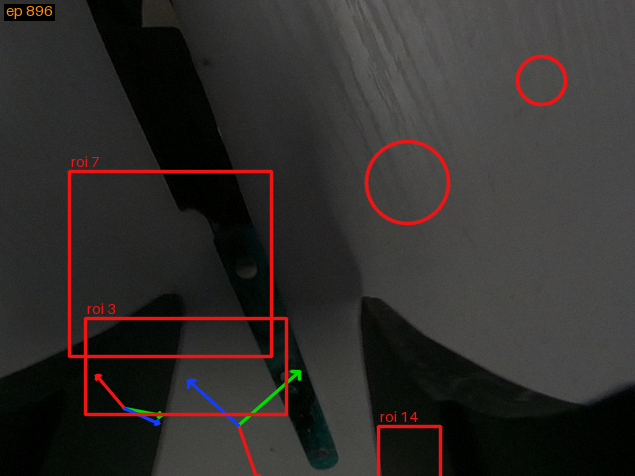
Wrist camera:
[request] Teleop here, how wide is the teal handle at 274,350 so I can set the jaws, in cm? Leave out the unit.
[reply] 1.2
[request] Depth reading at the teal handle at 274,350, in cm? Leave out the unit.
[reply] 16.0
